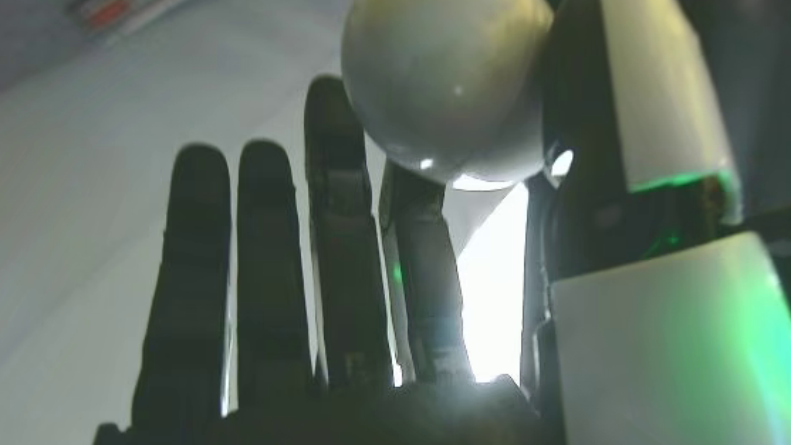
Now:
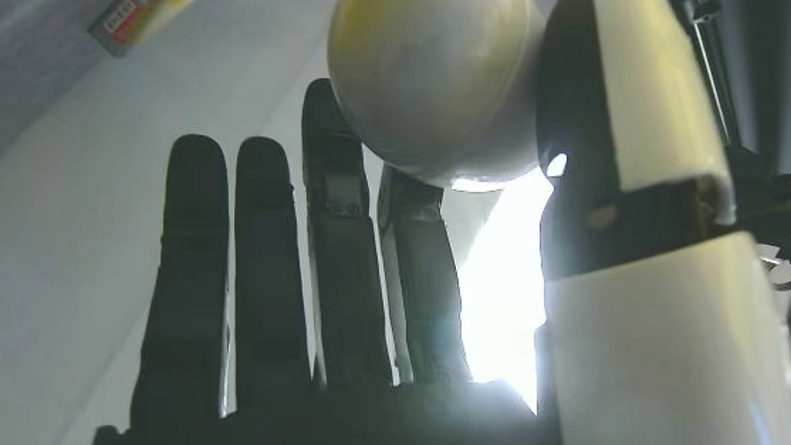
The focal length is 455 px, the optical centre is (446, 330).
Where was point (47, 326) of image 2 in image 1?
out of view
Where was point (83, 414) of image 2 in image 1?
out of view
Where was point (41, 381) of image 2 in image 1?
out of view
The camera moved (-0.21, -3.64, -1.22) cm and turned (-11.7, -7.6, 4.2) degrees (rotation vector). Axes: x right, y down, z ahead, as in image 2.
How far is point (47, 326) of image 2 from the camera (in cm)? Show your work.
Match in image 1: out of view, so can't triangulate
Depth ≈ 21.0 cm
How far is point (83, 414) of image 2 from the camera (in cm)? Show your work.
Match in image 1: out of view, so can't triangulate
Depth ≈ 21.9 cm
